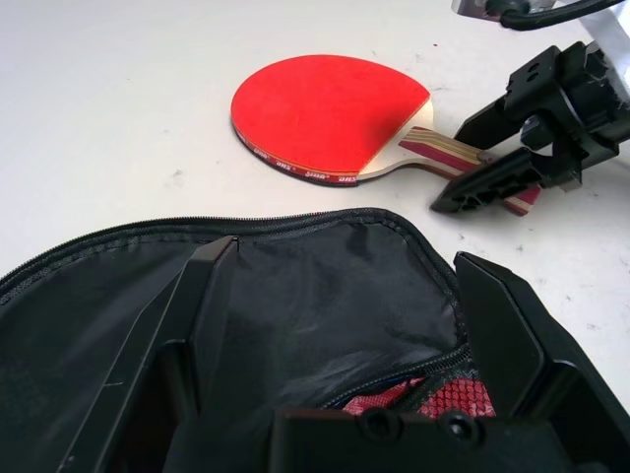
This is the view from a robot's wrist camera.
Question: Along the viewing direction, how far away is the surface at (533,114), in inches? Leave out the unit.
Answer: 8.7

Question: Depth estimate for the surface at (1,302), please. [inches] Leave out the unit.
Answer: 8.2

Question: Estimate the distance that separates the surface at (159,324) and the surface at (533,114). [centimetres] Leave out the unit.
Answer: 22.7

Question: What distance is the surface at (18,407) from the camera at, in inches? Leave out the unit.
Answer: 7.2

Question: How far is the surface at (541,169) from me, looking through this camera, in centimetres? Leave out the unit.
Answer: 21.1

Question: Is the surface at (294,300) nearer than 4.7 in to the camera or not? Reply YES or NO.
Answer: NO.

